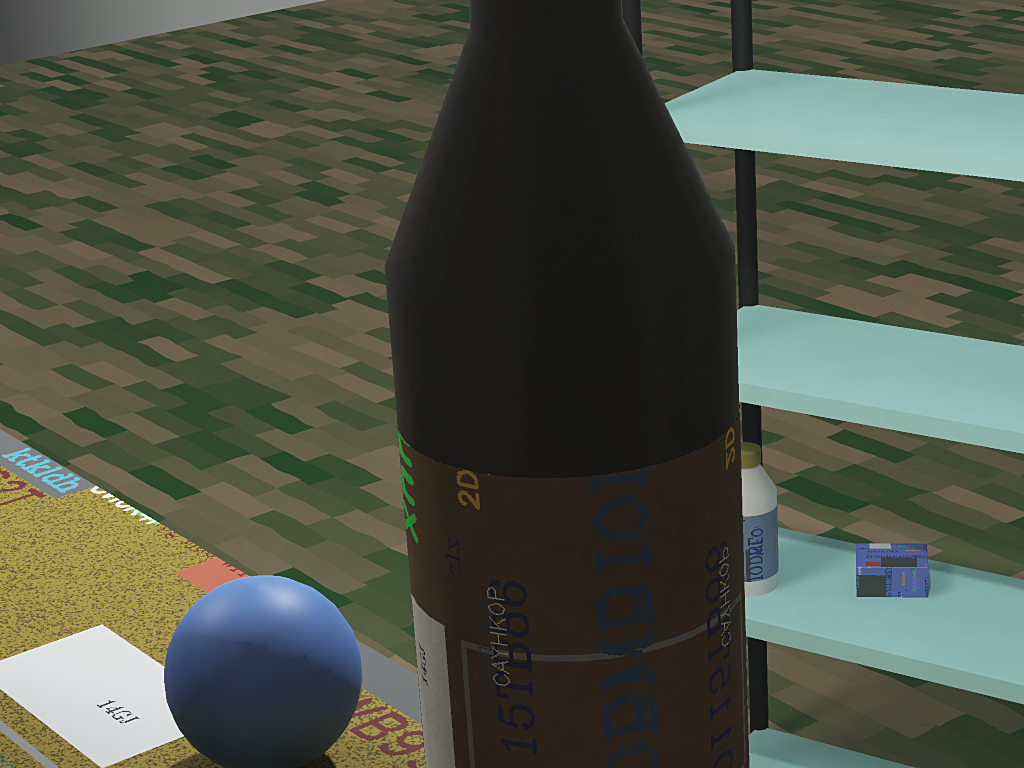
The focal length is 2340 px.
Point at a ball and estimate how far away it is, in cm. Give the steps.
Pixel: (263, 674)
Endpoints: (164, 671), (361, 671)
Size in pixels = 361 - 164 = 197 px
Physical size ≈ 5.5 cm
Distance from the camera = focal length · physical size / size in pixels = 2340 · 5.5 / 197 = 65.3 cm
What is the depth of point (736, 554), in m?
0.516
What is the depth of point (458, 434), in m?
0.489
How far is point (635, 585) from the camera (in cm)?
49.4
